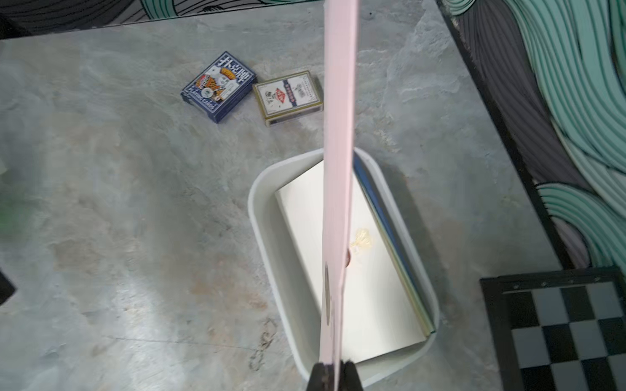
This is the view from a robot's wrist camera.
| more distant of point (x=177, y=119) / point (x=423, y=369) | point (x=177, y=119) |
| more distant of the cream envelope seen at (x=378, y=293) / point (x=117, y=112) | point (x=117, y=112) |
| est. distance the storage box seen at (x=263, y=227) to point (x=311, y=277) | 3.3 inches |
